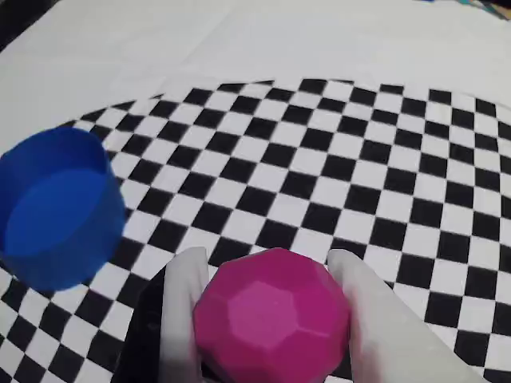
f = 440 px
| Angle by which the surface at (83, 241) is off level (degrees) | 88 |
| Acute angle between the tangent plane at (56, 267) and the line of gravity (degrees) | 0 |
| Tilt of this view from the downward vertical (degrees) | 40 |
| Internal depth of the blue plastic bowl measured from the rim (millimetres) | 39 |
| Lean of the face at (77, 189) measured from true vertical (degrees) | 89 |
